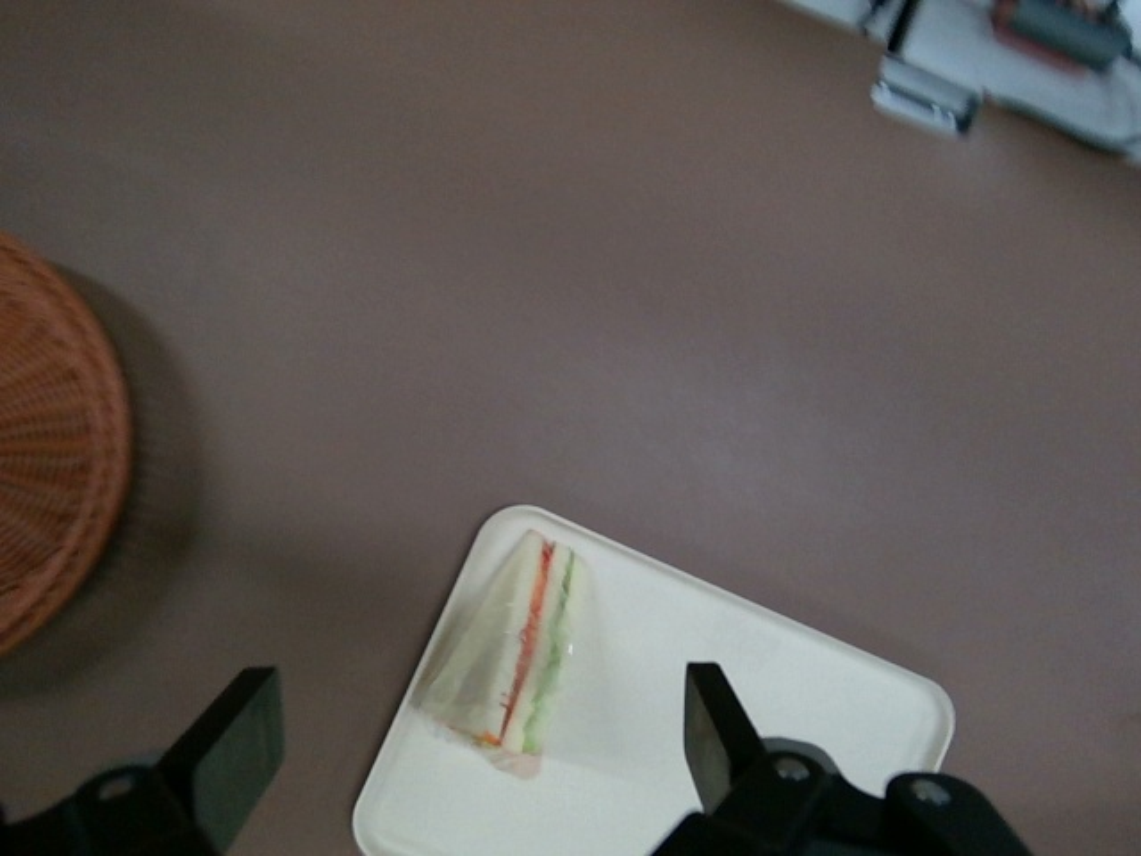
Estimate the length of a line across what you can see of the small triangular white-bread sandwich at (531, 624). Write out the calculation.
True span: about 14.4 cm
Edges: (474, 738), (569, 549)
Apparent span = sqrt((569 - 474)^2 + (738 - 549)^2) = 212 px
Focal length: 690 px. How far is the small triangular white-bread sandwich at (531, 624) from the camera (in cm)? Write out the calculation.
Depth = focal length * true span / apparent span = 690 * 14.4 / 212 = 46.9 cm
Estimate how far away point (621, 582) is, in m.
0.487
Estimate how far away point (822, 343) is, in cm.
51.2
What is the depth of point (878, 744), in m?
0.500
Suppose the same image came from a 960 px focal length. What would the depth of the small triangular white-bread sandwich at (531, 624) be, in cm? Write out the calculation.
Depth = focal length * true span / apparent span = 960 * 14.4 / 212 = 65.2 cm
